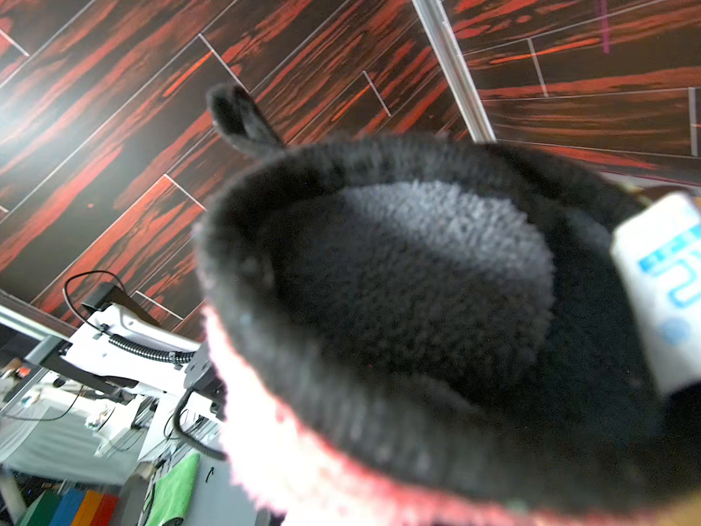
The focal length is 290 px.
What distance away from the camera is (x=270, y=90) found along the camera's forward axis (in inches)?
24.63

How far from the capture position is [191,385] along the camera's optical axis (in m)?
0.282

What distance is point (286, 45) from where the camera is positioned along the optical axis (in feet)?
1.978

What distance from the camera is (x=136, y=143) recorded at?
600 mm

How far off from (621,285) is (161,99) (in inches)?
28.52

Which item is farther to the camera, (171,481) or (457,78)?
(171,481)

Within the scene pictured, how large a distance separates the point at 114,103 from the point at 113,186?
0.141m

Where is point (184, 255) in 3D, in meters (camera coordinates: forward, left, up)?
(0.702, 0.369, 0.016)

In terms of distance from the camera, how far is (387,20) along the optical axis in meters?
0.634

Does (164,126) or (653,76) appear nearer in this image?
(653,76)

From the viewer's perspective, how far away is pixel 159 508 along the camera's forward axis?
30.11 inches

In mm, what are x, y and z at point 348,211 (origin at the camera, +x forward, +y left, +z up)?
(63, 0, 10)

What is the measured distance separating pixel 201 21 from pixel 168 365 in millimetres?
561

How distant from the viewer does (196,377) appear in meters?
0.284

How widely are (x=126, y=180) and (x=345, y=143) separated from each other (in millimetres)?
714

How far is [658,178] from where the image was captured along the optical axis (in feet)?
1.522

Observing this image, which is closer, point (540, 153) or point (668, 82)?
point (540, 153)
